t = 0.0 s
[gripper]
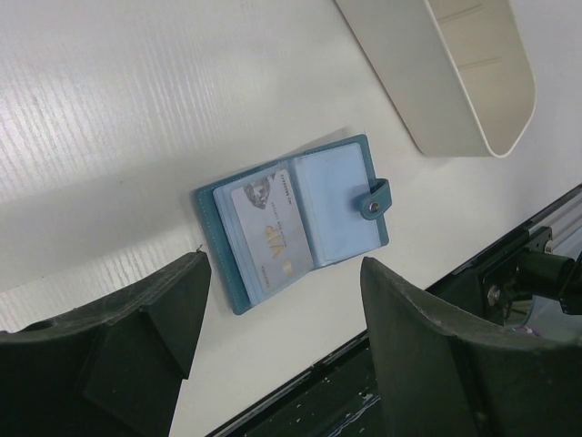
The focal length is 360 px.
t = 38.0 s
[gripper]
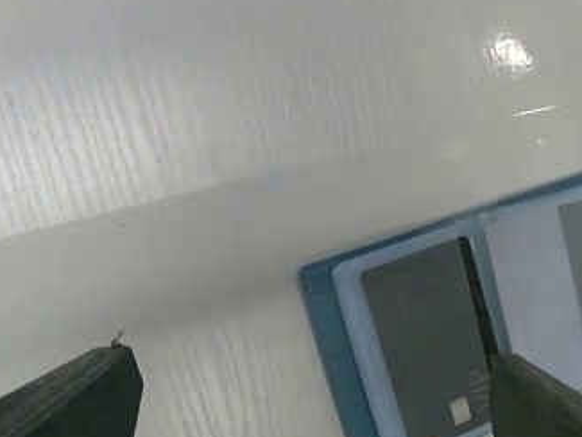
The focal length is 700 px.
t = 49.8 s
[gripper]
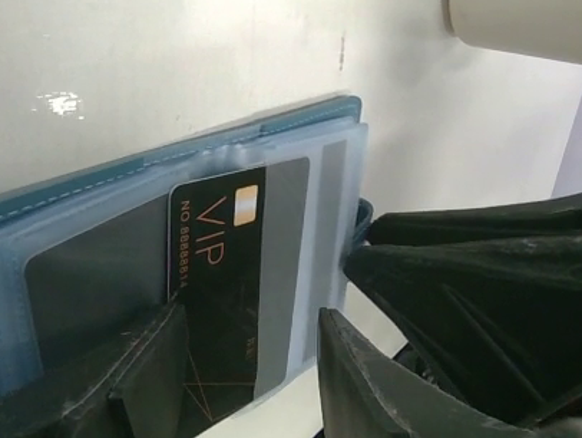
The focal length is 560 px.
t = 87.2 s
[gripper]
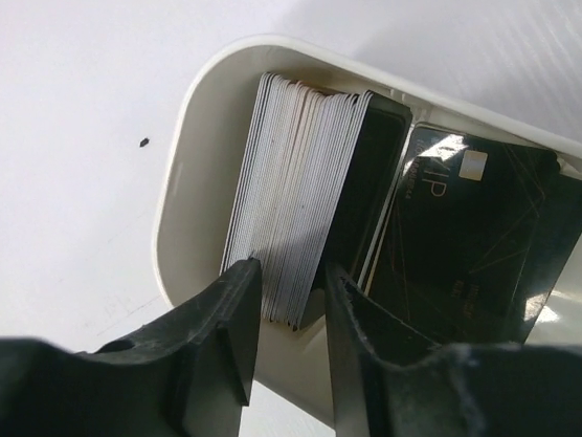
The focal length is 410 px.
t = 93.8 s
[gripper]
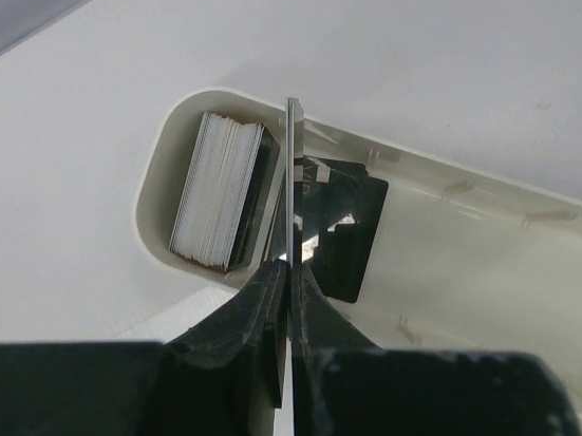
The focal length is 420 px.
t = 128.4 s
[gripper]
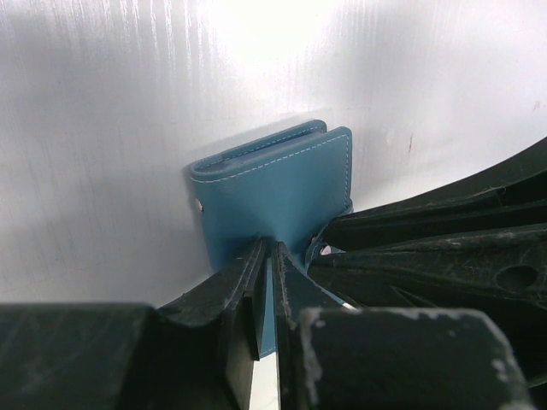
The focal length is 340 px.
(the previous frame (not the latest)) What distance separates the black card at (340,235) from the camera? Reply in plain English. Estimated at 0.277 m.
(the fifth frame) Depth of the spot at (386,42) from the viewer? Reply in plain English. Close to 0.291 m.
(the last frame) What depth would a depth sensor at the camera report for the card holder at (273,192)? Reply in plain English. I'd estimate 0.147 m.
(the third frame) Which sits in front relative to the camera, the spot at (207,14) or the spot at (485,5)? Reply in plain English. The spot at (207,14), I think.
